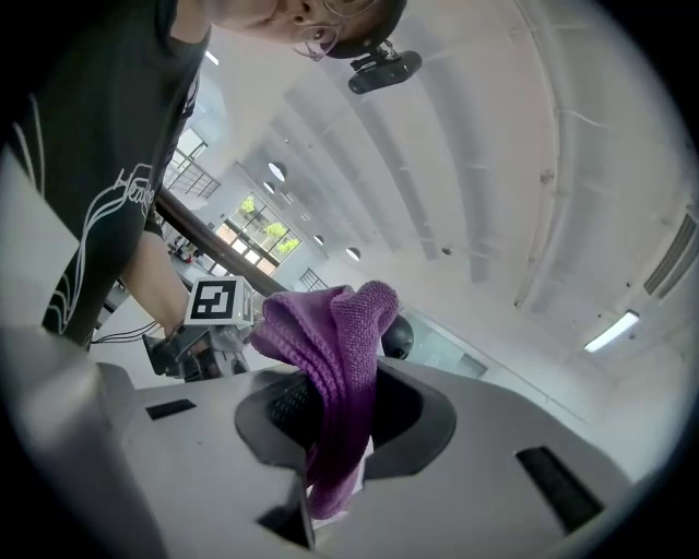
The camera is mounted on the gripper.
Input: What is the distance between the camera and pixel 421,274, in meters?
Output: 5.35 metres
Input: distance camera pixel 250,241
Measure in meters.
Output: 7.65 metres
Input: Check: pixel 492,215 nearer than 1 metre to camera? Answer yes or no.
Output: No
